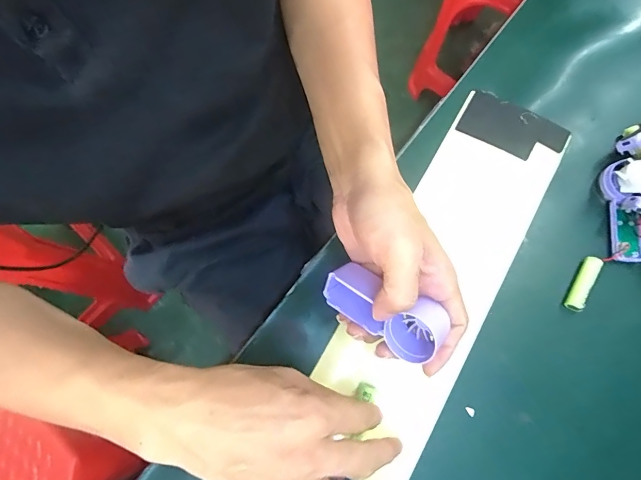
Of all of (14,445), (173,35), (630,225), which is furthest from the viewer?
(14,445)

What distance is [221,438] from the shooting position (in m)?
0.24

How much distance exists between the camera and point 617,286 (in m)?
0.34

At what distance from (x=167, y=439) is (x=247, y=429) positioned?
5.3 cm

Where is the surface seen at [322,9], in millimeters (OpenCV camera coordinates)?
(2, -195, 332)

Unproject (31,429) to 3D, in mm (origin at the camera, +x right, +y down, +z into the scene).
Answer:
(-443, 292, 631)

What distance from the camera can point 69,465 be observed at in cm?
61.9

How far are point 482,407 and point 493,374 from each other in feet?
0.10

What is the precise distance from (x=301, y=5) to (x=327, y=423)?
0.33 meters

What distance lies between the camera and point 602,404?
0.32 m

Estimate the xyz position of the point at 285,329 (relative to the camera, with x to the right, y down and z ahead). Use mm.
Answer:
(-30, 78, 346)

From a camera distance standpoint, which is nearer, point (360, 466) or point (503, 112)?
point (360, 466)

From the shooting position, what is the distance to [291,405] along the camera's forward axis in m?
0.24

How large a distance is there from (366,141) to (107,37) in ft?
0.57

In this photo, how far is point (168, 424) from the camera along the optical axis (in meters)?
0.25

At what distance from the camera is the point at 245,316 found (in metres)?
0.49

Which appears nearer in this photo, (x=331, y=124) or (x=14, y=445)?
(x=331, y=124)

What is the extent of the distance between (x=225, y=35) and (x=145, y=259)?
0.32m

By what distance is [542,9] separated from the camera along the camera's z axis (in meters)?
0.46

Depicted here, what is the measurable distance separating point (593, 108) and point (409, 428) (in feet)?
1.21

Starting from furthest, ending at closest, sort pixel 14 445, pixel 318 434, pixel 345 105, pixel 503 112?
pixel 14 445 > pixel 503 112 > pixel 345 105 > pixel 318 434

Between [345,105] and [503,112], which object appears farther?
[503,112]

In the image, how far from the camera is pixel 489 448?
0.32m
